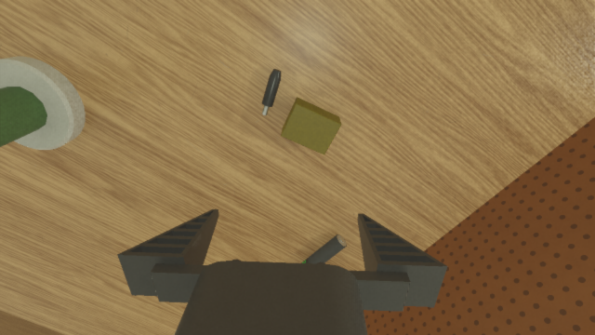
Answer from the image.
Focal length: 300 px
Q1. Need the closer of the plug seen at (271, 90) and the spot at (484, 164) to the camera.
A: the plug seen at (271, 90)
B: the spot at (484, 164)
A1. A

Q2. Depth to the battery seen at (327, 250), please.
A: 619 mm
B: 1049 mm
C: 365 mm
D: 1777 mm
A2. C

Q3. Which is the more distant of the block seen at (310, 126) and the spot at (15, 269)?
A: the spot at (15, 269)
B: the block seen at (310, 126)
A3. A

